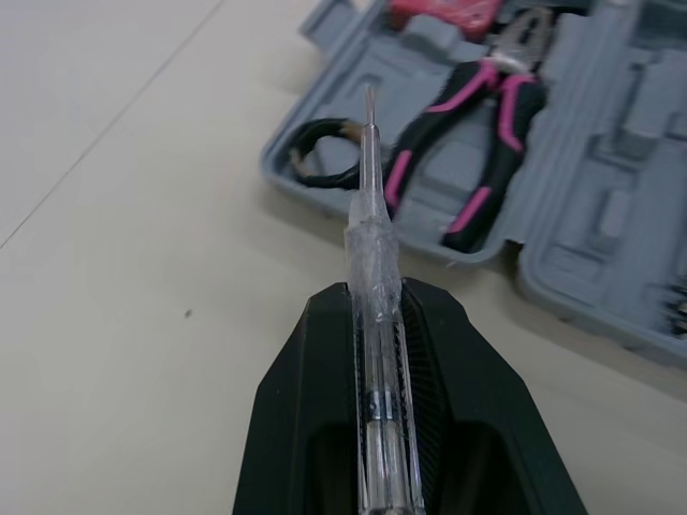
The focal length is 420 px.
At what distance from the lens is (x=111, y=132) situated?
0.268 m

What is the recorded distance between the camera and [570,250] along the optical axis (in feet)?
0.575

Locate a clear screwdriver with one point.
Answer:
[367,231]

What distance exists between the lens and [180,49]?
29.3 centimetres

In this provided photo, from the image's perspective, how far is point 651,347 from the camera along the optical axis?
0.495 ft

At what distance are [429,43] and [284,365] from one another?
220mm

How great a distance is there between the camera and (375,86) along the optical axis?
0.746 ft

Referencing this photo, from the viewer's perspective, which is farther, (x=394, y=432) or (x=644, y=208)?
(x=644, y=208)

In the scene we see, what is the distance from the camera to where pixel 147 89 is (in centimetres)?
28.0

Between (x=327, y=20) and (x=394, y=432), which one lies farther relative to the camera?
(x=327, y=20)

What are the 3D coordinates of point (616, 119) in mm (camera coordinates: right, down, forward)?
(131, -67, 197)

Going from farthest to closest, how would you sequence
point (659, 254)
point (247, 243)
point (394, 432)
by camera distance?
point (247, 243) > point (659, 254) > point (394, 432)

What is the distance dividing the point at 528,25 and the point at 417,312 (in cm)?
22.2

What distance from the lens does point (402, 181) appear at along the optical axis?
19.1 cm

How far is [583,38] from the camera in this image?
221 millimetres

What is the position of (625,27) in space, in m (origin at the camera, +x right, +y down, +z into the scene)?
(0.147, -0.120, 0.213)

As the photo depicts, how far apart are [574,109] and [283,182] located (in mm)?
144

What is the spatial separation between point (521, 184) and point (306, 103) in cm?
11.6
